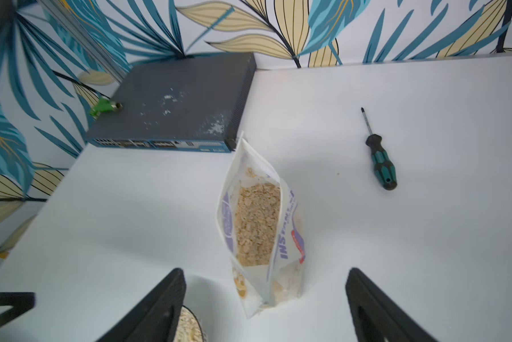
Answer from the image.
| sideways offset of the oatmeal bag at [260, 227] from fingertips | 0.2 in to the left |
| TCP to the green-handled screwdriver at [383, 166] along tool axis | 8.9 in |
| the oatmeal bag at [260, 227] ahead of fingertips along the gripper's pointing direction | 4.2 in |
| the green-handled screwdriver at [383, 166] left/right of gripper | Right |
